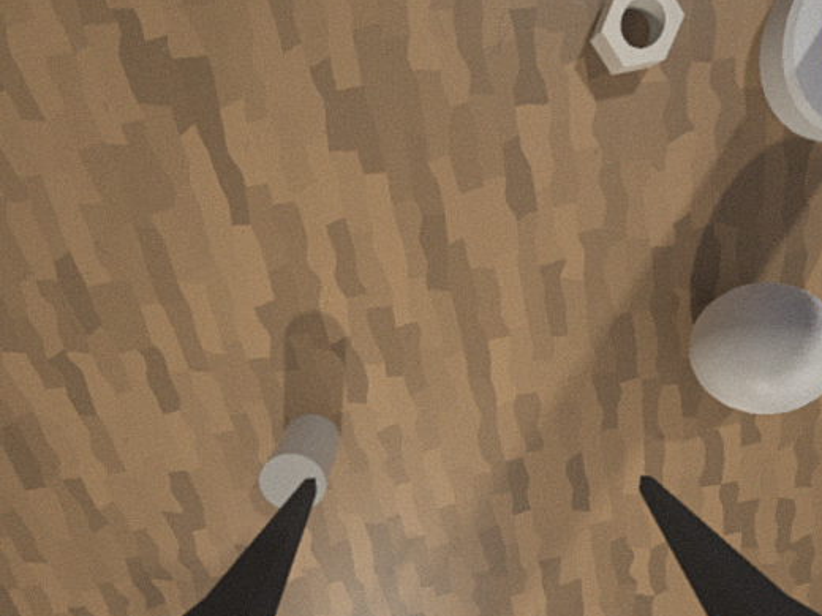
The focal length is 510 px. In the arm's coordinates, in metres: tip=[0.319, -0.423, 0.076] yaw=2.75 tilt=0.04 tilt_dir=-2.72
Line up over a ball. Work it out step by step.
Ball: at (767, 348)
Spot straight below the gripper: (451, 335)
Gap right in the picture ≈ 0.140 m
Gap up in the picture ≈ 0.009 m (measured parallel to the ground, though from here the point appears below the landing spot)
Picture right, in the arm's axes = (cos(yaw), sin(yaw)) = (cos(2.75), sin(2.75)) = (-0.924, 0.382)
Picture up, in the arm's axes = (-sin(yaw), cos(yaw)) = (-0.382, -0.924)
Move = gap right × picture right + gap up × picture up = 0.140 × (-0.924, 0.382) + 0.009 × (-0.382, -0.924) = (-0.133, 0.045) m
Target = tip + move = (0.319, -0.423) + (-0.133, 0.045) = (0.186, -0.378) m
Length of the move = √((-0.133)² + 0.045²) = 0.140 m
Already lined up (within 0.02 m)? 0.140 ≥ 0.02, so no
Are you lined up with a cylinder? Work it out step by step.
Cylinder: at (301, 458)
Spot straight below the gripper: (451, 335)
Gap right in the picture ≈ -0.079 m
Gap up in the picture ≈ -0.050 m
Picture right, in the arm's axes = (cos(yaw), sin(yaw)) = (cos(2.75), sin(2.75)) = (-0.924, 0.382)
Picture up, in the arm's axes = (-sin(yaw), cos(yaw)) = (-0.382, -0.924)
Move = gap right × picture right + gap up × picture up = -0.079 × (-0.924, 0.382) + (-0.050) × (-0.382, -0.924) = (0.092, 0.016) m
Target = tip + move = (0.319, -0.423) + (0.092, 0.016) = (0.411, -0.407) m
Length of the move = √(0.092² + 0.016²) = 0.093 m
Lined up (within 0.02 m)? 0.093 ≥ 0.02, so no
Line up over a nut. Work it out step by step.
Nut: at (656, 16)
Spot straight below the gripper: (451, 335)
Gap right in the picture ≈ 0.093 m
Gap up in the picture ≈ 0.153 m
Picture right, in the arm's axes = (cos(yaw), sin(yaw)) = (cos(2.75), sin(2.75)) = (-0.924, 0.382)
Picture up, in the arm's axes = (-sin(yaw), cos(yaw)) = (-0.382, -0.924)
Move = gap right × picture right + gap up × picture up = 0.093 × (-0.924, 0.382) + 0.153 × (-0.382, -0.924) = (-0.144, -0.106) m
Target = tip + move = (0.319, -0.423) + (-0.144, -0.106) = (0.175, -0.529) m
Length of the move = √((-0.144)² + (-0.106)²) = 0.179 m
Already lined up (within 0.02 m)? 0.179 ≥ 0.02, so no
